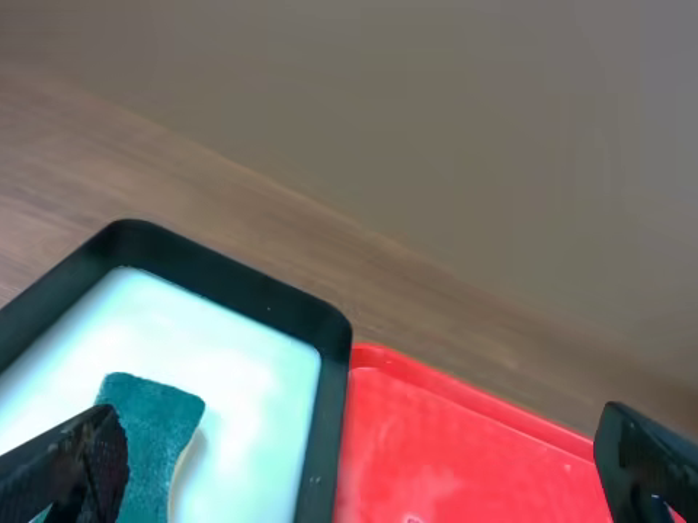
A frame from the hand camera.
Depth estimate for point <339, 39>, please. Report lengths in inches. 20.8 in.
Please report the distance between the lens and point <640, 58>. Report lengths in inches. 20.1 in.
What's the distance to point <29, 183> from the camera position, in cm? 38.1 cm.
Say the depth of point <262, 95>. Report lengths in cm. 56.4 cm.
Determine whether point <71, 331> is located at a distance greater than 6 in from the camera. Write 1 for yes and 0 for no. 1
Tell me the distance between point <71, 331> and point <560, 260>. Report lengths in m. 0.578 m.
